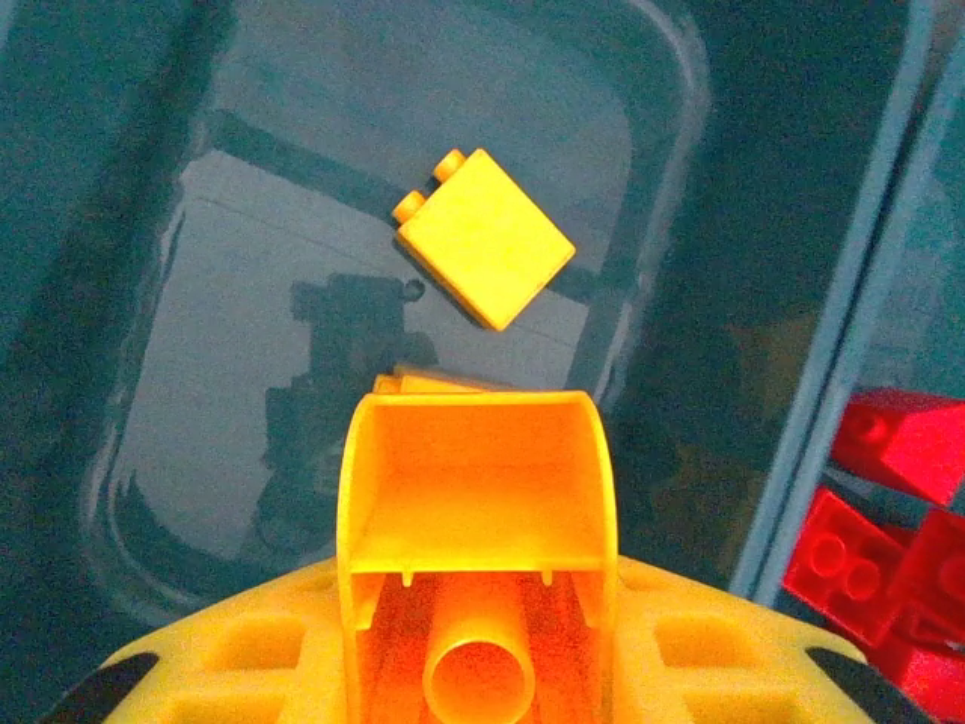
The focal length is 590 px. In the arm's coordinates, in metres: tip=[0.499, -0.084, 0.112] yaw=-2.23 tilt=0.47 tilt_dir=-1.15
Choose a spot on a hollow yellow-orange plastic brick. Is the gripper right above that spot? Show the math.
Hollow yellow-orange plastic brick: pixel (475, 483)
Spot straight below the gripper: (478, 588)
Error right in the picture ≈ -0.001 m
Error up in the picture ≈ 0.018 m
Picture right, in the arm's axes = (cos(yaw), sin(yaw)) = (cos(-2.23), sin(-2.23)) = (-0.612, -0.790)
Picture up, in the arm's axes = (-sin(yaw), cos(yaw)) = (0.790, -0.612)
Move = error right · picture right + error up · picture up = -0.001 · (-0.612, -0.790) + 0.018 · (0.790, -0.612) = (0.015, -0.010) m
Target = tip + move = (0.499, -0.084) + (0.015, -0.010) = (0.514, -0.094) m
Distance to move = √(0.015² + (-0.010)²) = 0.018 m
Lined up (within 0.02 m)? 0.018 < 0.02, so yes
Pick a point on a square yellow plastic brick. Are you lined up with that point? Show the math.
Square yellow plastic brick: pixel (486, 242)
Spot straight below the gripper: (478, 588)
Error right in the picture ≈ 0.019 m
Error up in the picture ≈ 0.065 m
Picture right, in the arm's axes = (cos(yaw), sin(yaw)) = (cos(-2.23), sin(-2.23)) = (-0.612, -0.790)
Picture up, in the arm's axes = (-sin(yaw), cos(yaw)) = (0.790, -0.612)
Move = error right · picture right + error up · picture up = 0.019 · (-0.612, -0.790) + 0.065 · (0.790, -0.612) = (0.040, -0.055) m
Target = tip + move = (0.499, -0.084) + (0.040, -0.055) = (0.539, -0.139) m
Distance to move = √(0.040² + (-0.055)²) = 0.068 m
Lined up (within 0.02 m)? 0.068 ≥ 0.02, so no
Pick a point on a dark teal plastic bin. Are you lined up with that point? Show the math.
Dark teal plastic bin: pixel (211, 332)
Spot straight below the gripper: (478, 588)
Error right in the picture ≈ -0.054 m
Error up in the picture ≈ 0.042 m
Picture right, in the arm's axes = (cos(yaw), sin(yaw)) = (cos(-2.23), sin(-2.23)) = (-0.612, -0.790)
Picture up, in the arm's axes = (-sin(yaw), cos(yaw)) = (0.790, -0.612)
Move = error right · picture right + error up · picture up = -0.054 · (-0.612, -0.790) + 0.042 · (0.790, -0.612) = (0.066, 0.017) m
Target = tip + move = (0.499, -0.084) + (0.066, 0.017) = (0.565, -0.067) m
Distance to move = √(0.066² + 0.017²) = 0.068 m
Lined up (within 0.02 m)? 0.068 ≥ 0.02, so no
